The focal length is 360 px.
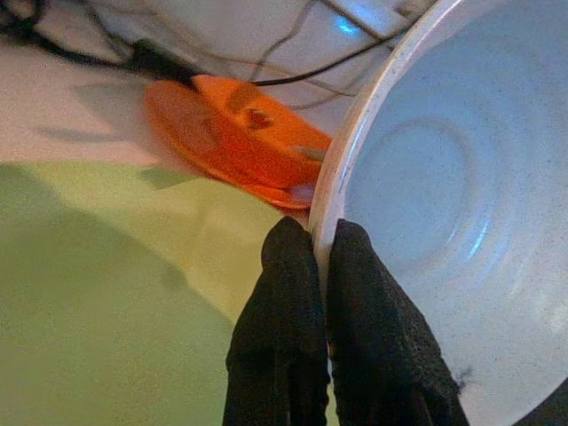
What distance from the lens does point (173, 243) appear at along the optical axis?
217 mm

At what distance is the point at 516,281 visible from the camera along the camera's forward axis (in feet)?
0.554

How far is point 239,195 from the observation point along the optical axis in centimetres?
27.8

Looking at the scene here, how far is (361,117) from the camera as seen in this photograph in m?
0.073

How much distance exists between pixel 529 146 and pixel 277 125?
318mm

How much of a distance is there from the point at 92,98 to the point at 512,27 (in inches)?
13.01

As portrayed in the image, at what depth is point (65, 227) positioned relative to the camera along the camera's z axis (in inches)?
7.09

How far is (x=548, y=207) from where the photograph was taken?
163 millimetres

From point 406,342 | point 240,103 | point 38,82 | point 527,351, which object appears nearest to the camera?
point 406,342

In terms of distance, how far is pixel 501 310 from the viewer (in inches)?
6.58

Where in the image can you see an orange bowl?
(235, 137)

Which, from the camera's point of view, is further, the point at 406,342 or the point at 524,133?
the point at 524,133

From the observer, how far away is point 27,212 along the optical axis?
0.570ft

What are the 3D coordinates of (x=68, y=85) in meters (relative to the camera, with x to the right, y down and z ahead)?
(-0.196, -0.116, 0.319)

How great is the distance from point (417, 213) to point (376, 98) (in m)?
0.094

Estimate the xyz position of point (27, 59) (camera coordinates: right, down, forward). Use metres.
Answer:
(-0.233, -0.139, 0.318)

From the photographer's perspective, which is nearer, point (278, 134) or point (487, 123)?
point (487, 123)

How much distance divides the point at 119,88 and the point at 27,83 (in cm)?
9.5
